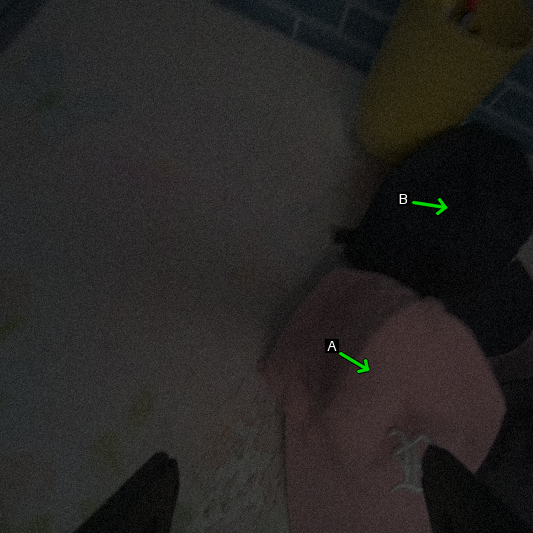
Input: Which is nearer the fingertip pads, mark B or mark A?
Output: mark A
